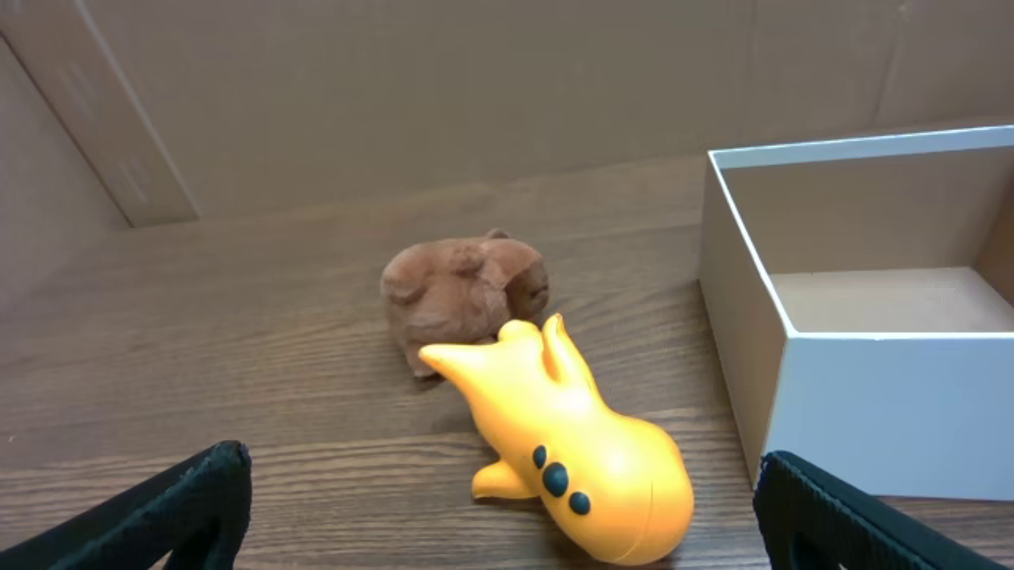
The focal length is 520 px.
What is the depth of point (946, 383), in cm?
18.8
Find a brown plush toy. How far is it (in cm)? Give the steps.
Location: (466, 284)
Endpoints: (390, 327), (533, 249)
Size in pixels = √((533 − 390)² + (327 − 249)²) = 163 px
Real size ≈ 10.6 cm
Distance from the camera = focal length × real size / size in pixels = 520 × 10.6 / 163 = 33.8 cm
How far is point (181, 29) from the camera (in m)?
0.527
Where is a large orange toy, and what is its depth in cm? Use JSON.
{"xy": [593, 459], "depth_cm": 20.4}
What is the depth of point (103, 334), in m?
0.464
